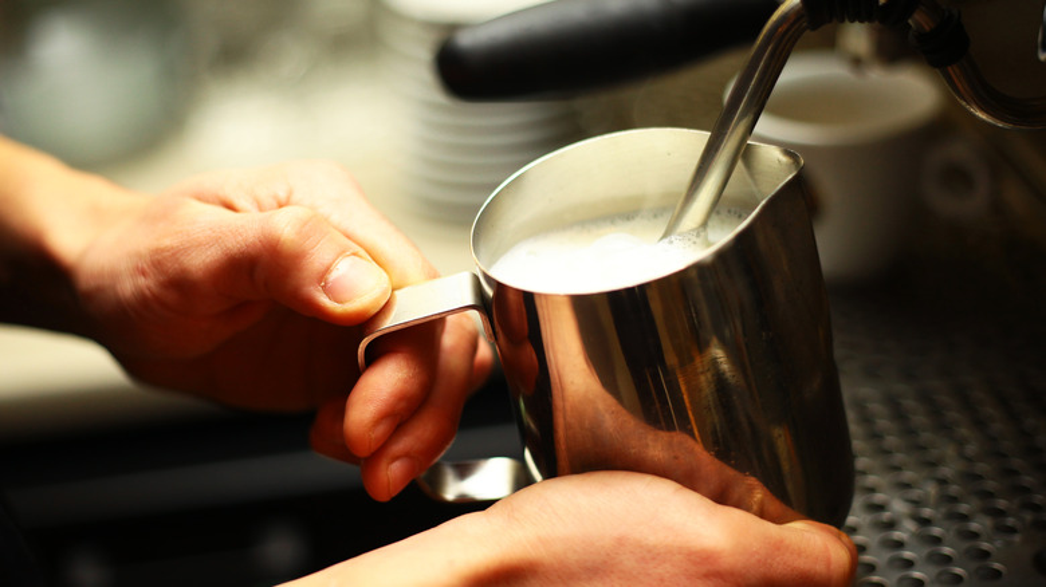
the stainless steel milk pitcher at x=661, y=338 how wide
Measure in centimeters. 10.7
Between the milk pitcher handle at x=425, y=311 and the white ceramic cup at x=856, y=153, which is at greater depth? white ceramic cup
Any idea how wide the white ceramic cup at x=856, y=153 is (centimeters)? 8.2
